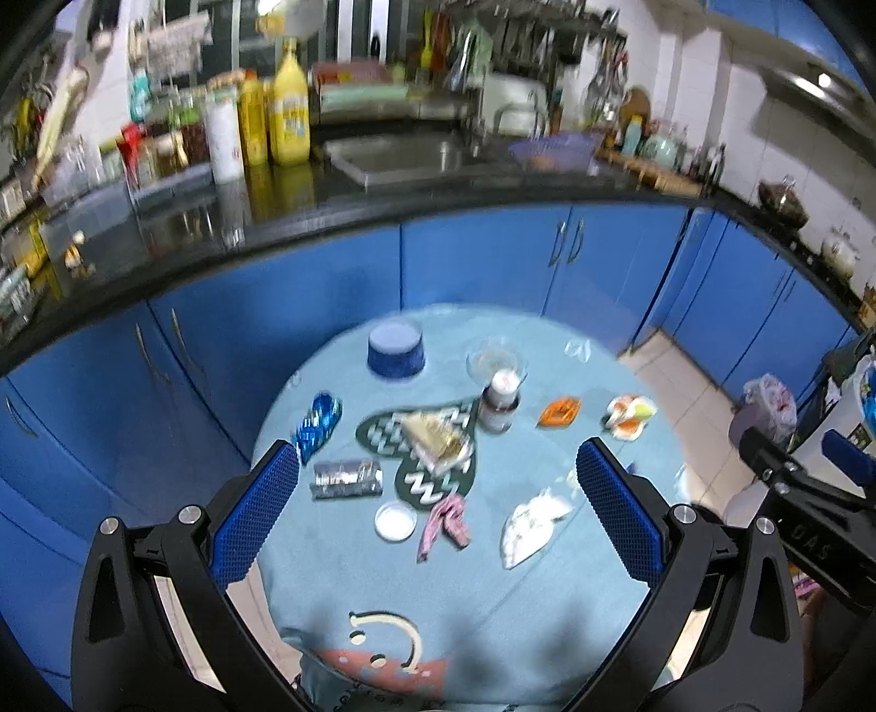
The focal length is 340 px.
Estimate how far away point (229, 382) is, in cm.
46.3
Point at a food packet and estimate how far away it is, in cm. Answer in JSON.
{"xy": [436, 438], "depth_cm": 34.7}
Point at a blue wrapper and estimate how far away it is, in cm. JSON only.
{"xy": [318, 425], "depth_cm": 35.4}
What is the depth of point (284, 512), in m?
0.30
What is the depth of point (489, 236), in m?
0.55
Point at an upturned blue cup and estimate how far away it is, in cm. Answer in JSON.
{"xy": [396, 351], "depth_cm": 41.0}
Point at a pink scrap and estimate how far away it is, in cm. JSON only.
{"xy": [447, 523], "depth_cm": 28.8}
